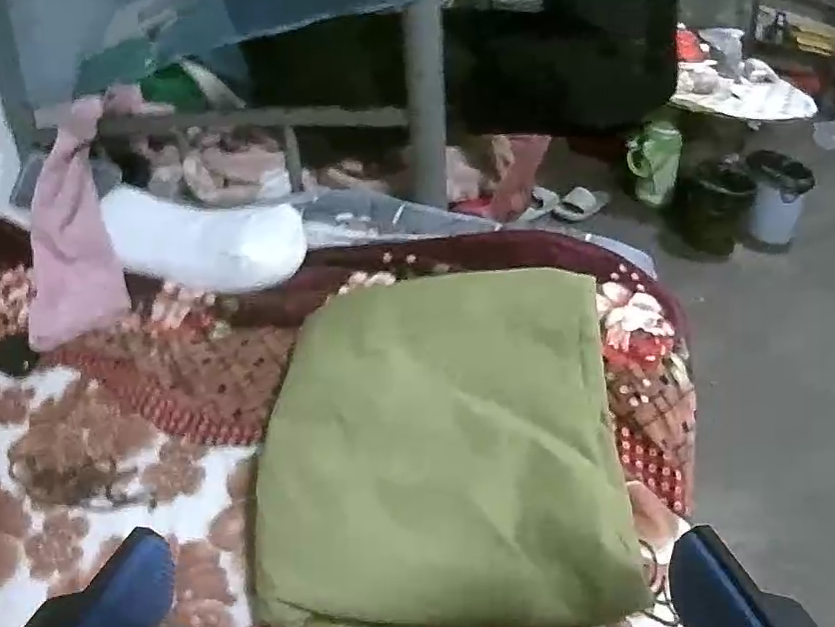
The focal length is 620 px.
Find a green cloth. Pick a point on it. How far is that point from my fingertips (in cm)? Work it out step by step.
Where the fingertips would meet: pixel (418, 525), depth: about 13.1 cm
Green cloth: pixel (439, 483), depth: about 52.8 cm
Ahead = object depth - fingertip depth = 52.8 - 13.1 = 39.7 cm
Right of the fingertips: about 1.8 cm
Down from the fingertips: about 6.8 cm
Straight-line distance = sqrt(ahead^2 + right^2 + down^2) = sqrt(39.7^2 + 1.8^2 + 6.8^2) = 40.3 cm
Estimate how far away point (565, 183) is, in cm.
232.3
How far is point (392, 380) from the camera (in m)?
0.596
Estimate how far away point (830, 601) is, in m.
1.082
